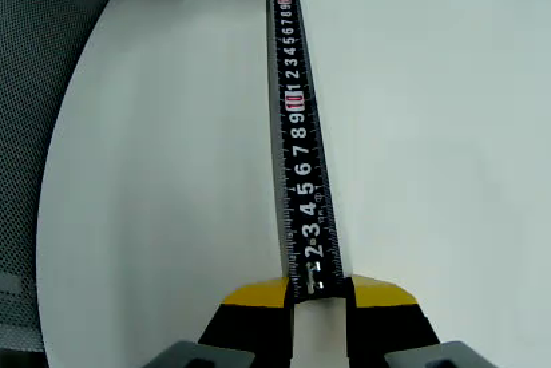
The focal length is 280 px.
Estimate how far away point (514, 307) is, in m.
0.11
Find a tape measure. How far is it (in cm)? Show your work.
Pixel: (304, 198)
Opposite edges: (273, 139), (320, 133)
Apparent span = sqrt((320 - 273)^2 + (139 - 133)^2) = 47 px
Physical span ≈ 2.4 cm
Depth = focal length * physical span / apparent span = 280 * 2.4 / 47 = 14.3 cm
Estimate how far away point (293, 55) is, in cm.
16.9
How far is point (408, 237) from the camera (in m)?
0.13
